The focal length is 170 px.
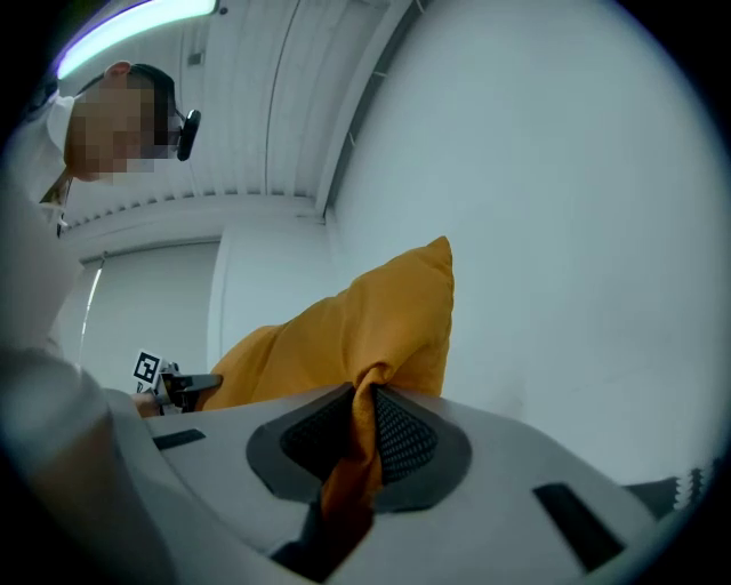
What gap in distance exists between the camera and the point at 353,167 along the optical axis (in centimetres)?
128.1

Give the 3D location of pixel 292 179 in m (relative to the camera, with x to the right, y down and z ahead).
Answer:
(-0.732, -1.210, 1.521)

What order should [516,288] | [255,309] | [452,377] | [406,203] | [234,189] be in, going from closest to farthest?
[516,288] < [452,377] < [406,203] < [255,309] < [234,189]

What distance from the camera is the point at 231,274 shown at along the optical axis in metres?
1.191

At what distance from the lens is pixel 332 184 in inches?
63.94

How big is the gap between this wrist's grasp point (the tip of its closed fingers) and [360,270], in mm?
1158

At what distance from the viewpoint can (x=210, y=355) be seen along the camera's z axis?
0.898m

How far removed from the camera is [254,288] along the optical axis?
48.09 inches

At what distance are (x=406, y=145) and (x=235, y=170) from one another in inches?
62.14

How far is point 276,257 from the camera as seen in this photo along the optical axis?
140.9 centimetres

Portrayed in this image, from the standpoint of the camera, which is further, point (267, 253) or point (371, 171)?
point (267, 253)

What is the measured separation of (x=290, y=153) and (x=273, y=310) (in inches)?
56.44

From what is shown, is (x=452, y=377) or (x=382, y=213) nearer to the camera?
(x=452, y=377)

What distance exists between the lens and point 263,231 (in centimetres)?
147.3

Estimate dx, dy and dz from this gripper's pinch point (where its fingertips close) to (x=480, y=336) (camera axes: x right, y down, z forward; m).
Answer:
(0.378, 0.075, 0.373)

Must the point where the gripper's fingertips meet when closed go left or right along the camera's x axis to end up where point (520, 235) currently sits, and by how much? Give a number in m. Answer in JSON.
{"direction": "right", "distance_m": 0.428}

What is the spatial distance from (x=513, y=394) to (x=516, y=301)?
0.271 m

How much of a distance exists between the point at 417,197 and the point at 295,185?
151.5cm

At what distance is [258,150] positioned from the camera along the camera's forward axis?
1126 millimetres

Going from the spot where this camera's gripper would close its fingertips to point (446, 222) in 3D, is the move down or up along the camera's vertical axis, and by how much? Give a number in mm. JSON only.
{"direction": "up", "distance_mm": 330}

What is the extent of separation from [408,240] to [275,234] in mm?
1325

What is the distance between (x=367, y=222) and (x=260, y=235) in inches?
41.21

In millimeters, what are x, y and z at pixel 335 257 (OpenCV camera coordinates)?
(-262, -358, 1561)

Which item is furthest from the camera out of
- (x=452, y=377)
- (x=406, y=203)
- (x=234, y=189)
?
(x=234, y=189)

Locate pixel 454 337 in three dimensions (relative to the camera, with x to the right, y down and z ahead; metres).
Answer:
(0.327, 0.149, 0.573)

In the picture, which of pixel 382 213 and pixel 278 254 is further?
pixel 278 254

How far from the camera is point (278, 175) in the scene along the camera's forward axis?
1.418m
